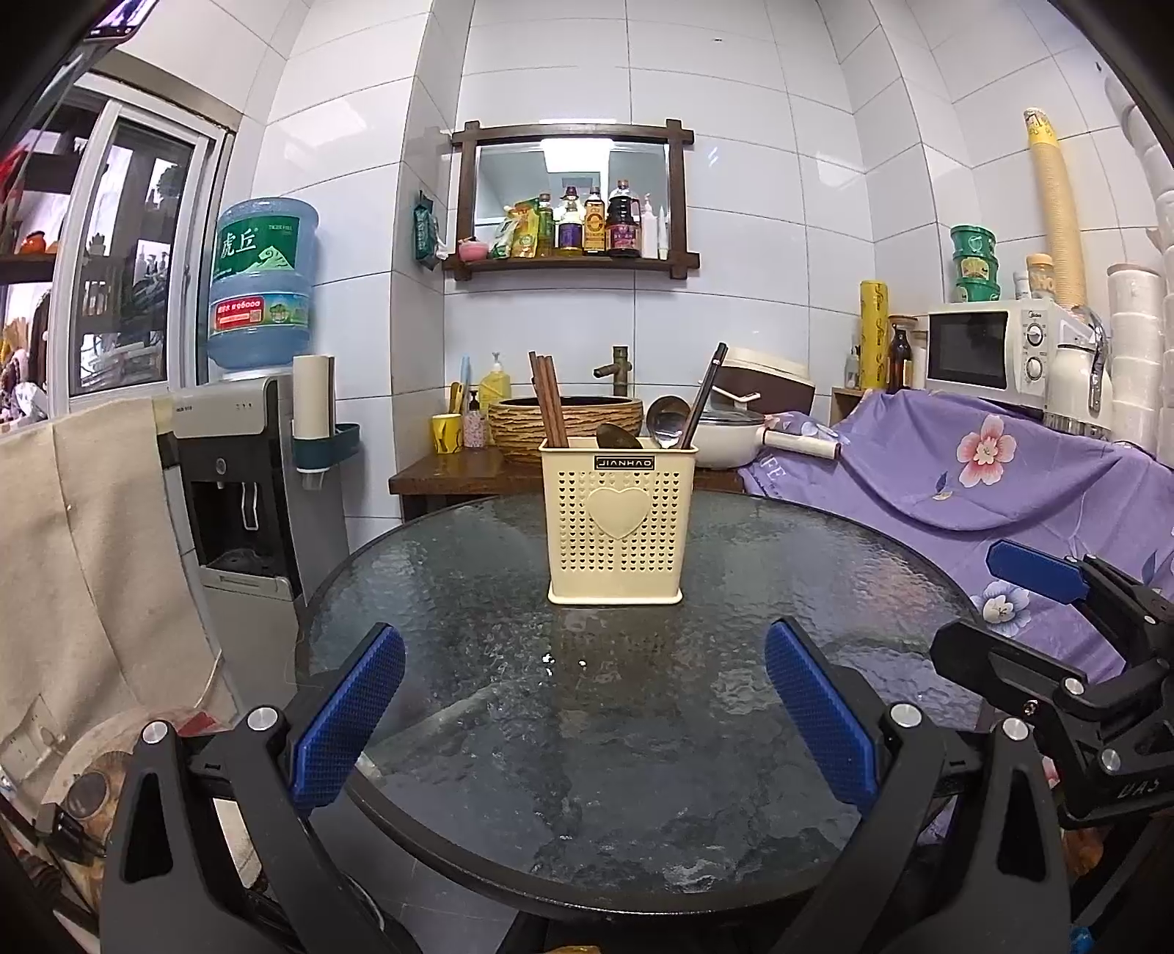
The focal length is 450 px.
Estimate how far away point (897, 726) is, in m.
0.061
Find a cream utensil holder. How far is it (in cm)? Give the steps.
Pixel: (617, 508)
Edges: (547, 521), (687, 521)
Span in the image = 687 − 547 = 140 px
Real span ≈ 13.1 cm
Distance = focal length × real span ÷ span in the image = 450 × 13.1 ÷ 140 = 42.1 cm
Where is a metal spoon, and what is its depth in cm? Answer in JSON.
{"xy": [666, 415], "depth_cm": 43.9}
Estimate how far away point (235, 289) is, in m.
0.647
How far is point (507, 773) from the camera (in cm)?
23.1
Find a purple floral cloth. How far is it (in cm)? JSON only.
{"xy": [952, 475], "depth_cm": 73.8}
